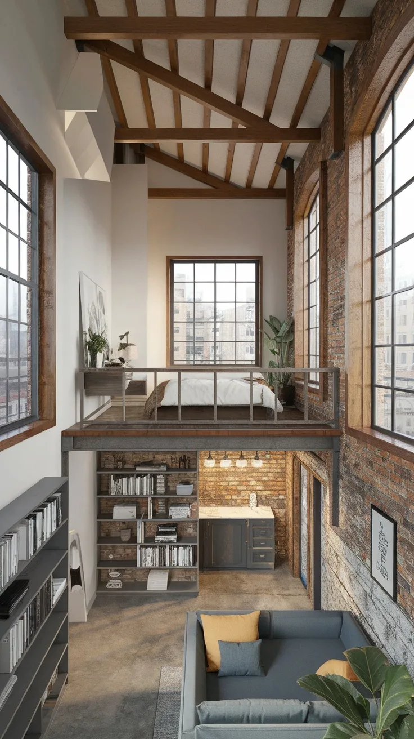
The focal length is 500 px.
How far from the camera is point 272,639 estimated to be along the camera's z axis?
15.9 feet

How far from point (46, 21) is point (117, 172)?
3.97 meters

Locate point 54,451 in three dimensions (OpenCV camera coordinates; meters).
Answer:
(-1.44, 0.77, 4.68)

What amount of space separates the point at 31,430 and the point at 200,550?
4839 millimetres

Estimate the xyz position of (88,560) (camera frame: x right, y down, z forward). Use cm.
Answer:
(-154, 247, 642)

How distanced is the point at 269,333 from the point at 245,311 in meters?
0.61

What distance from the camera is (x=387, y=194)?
13.5 feet

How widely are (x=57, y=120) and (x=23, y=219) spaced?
4.08 feet

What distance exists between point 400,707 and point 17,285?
3.62 meters

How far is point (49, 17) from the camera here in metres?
4.31

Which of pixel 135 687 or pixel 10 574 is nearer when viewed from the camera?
pixel 10 574

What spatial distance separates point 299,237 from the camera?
7.62m

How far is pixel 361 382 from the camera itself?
456 centimetres

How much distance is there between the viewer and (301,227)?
300 inches

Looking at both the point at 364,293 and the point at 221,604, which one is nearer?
the point at 364,293

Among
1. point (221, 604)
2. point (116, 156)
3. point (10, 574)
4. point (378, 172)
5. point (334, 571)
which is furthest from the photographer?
point (116, 156)

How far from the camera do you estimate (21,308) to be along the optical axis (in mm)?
4000

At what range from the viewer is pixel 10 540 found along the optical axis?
2875 mm

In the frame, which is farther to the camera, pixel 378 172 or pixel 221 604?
pixel 221 604

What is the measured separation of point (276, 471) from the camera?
843 cm

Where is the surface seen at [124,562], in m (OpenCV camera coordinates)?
(-1.17, 2.73, 7.04)

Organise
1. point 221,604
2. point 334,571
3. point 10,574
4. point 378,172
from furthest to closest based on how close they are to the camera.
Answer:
point 221,604, point 334,571, point 378,172, point 10,574

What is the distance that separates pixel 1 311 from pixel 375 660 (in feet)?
10.3
